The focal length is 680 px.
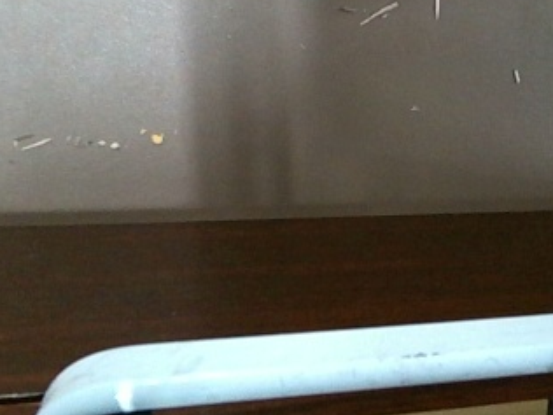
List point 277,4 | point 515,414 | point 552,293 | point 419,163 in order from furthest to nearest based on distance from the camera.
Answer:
point 419,163 → point 277,4 → point 552,293 → point 515,414

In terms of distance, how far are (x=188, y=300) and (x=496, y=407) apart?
0.355 feet

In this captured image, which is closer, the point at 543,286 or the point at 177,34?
the point at 543,286

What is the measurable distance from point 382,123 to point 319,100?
1.12 inches

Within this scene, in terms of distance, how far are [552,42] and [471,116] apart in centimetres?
4.6

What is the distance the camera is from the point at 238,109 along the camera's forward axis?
0.909 feet

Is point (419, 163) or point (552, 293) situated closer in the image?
point (552, 293)

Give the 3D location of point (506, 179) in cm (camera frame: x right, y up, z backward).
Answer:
(10.3, 1.2, -29.4)

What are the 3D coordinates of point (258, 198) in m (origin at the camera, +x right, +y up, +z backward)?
(-0.007, 0.004, -0.294)

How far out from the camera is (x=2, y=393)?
0.196 meters

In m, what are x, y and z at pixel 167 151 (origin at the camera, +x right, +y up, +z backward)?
(-0.043, 0.023, -0.283)

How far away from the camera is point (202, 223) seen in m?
0.289

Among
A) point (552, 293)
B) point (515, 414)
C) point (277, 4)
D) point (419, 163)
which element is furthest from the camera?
point (419, 163)

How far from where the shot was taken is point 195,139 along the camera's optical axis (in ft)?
0.924

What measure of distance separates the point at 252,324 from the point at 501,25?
15.6 centimetres

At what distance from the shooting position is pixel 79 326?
0.732ft

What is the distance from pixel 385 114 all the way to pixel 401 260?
6.3 cm

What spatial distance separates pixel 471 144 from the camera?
28.7cm

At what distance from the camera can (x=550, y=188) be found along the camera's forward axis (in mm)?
297

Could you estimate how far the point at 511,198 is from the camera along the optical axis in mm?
298

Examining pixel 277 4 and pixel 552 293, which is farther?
pixel 277 4

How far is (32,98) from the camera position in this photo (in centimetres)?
27.3

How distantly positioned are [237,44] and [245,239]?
76 millimetres
